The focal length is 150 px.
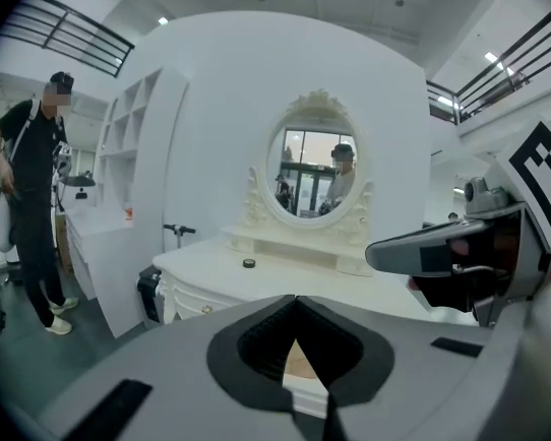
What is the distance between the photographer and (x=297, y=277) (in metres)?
0.54

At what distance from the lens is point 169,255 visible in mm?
574

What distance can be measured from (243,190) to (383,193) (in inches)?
29.09

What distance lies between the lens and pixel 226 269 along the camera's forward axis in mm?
546

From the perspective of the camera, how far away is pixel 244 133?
805 millimetres

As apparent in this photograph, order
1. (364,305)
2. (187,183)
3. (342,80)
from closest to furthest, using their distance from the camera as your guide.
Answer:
(364,305), (342,80), (187,183)

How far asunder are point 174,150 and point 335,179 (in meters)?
1.14

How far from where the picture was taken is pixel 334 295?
1.435 feet

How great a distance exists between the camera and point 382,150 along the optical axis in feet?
2.01

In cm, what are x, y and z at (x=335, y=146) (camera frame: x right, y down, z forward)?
(30.0, -37.7, 69.1)

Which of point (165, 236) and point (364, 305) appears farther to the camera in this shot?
point (165, 236)

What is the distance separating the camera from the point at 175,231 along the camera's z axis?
94.2 centimetres

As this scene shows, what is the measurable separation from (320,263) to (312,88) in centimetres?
91.8

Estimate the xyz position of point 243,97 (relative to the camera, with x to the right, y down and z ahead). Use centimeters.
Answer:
(-21.2, -74.6, 78.1)

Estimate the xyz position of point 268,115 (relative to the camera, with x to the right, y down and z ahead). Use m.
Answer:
(-0.048, -0.578, 0.748)

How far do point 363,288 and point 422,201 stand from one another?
0.59 m

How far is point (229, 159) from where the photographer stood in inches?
33.46

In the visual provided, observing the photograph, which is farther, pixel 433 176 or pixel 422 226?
pixel 433 176

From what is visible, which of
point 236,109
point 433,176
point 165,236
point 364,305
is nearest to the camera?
point 364,305

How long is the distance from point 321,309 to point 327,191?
718 millimetres

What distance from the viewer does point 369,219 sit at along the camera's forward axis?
64.3 cm

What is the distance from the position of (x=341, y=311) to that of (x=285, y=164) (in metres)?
0.79
